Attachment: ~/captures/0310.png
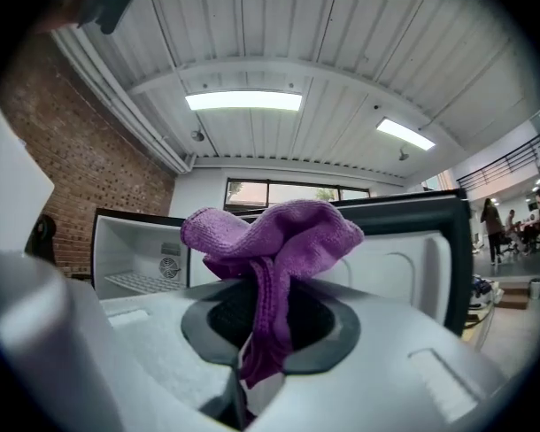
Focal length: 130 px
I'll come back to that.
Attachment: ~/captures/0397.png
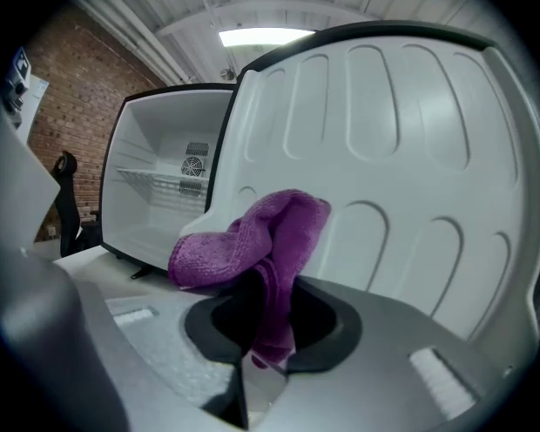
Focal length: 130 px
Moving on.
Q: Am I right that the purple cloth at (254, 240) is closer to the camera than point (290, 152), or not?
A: Yes.
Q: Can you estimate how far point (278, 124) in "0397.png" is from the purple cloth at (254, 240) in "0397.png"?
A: 0.4 ft.
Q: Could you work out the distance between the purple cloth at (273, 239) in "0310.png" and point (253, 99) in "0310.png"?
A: 4.8 ft.
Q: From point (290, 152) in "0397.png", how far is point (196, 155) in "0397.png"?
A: 1.4 ft.
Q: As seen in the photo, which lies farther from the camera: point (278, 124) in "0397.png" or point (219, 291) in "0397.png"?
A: Point (278, 124) in "0397.png".
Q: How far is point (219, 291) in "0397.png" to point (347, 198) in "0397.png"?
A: 0.4 ft.
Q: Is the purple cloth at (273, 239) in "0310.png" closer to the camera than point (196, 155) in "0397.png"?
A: Yes.
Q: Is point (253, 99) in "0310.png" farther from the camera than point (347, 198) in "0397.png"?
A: Yes.
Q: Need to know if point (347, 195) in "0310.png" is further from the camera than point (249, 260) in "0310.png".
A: Yes.
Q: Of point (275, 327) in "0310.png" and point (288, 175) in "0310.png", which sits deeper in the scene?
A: Point (288, 175) in "0310.png".
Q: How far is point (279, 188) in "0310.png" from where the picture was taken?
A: 9.2 ft.
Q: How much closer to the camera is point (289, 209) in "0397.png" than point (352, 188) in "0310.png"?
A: 9.1 ft.
